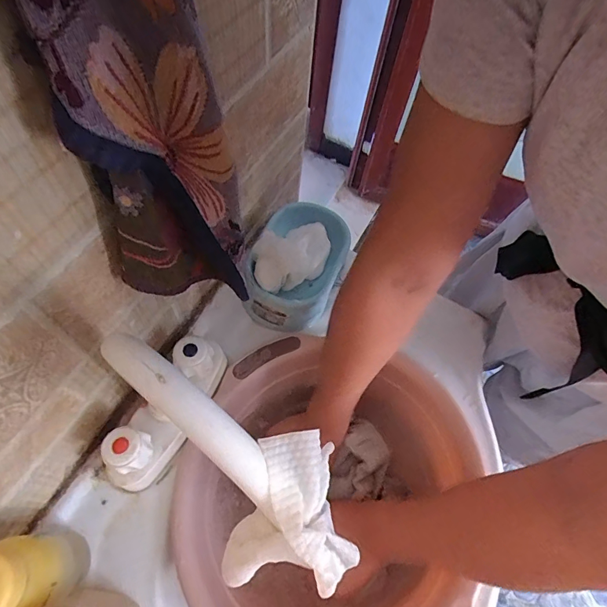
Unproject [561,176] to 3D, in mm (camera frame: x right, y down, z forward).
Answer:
(146, -71, 222)

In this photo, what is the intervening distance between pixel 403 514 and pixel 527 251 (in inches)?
11.56

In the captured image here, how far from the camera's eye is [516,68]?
8.22 inches

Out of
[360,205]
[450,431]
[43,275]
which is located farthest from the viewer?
[360,205]

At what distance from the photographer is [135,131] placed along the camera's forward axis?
0.633 feet

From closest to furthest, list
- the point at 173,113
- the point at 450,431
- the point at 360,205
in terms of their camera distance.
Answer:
the point at 173,113, the point at 450,431, the point at 360,205

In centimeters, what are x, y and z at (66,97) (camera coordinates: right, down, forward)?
(-10.1, -8.8, 16.7)

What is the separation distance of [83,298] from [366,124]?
126.7cm

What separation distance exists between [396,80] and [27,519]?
128.5 centimetres

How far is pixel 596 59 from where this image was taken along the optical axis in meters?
0.180

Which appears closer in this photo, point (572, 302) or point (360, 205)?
point (572, 302)

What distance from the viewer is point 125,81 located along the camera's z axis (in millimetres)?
180

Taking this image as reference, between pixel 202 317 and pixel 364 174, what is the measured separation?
3.878 feet

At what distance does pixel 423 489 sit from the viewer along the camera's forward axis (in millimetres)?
451

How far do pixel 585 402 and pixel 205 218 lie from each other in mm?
437

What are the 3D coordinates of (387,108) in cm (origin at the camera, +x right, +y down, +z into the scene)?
(26.5, -61.4, 123.3)

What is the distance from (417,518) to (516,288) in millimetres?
256

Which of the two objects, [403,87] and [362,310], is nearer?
[362,310]

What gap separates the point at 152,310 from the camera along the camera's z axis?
1.272 feet

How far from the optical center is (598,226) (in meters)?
0.216

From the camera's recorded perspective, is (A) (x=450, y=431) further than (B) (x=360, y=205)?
No

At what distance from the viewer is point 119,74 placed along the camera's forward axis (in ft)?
0.577

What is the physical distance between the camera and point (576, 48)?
0.608ft
